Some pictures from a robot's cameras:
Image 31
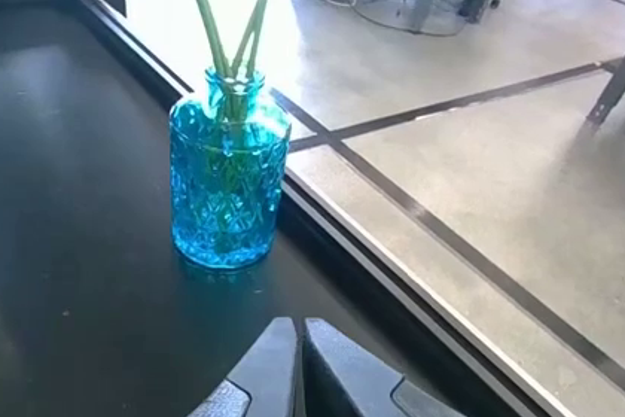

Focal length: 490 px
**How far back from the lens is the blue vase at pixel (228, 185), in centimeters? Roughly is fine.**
25 cm

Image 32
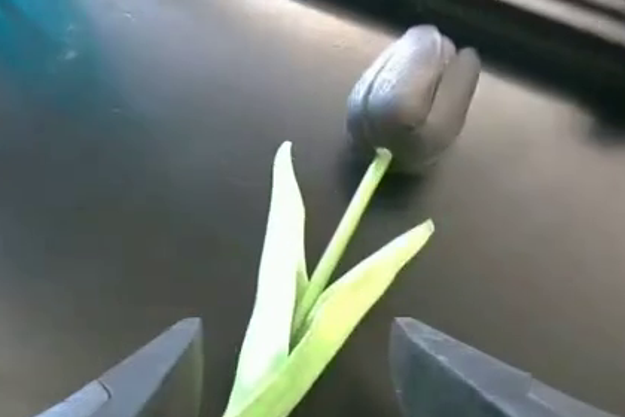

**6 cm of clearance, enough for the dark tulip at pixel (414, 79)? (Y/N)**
Y

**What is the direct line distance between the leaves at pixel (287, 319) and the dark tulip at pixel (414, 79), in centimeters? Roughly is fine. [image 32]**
8 cm

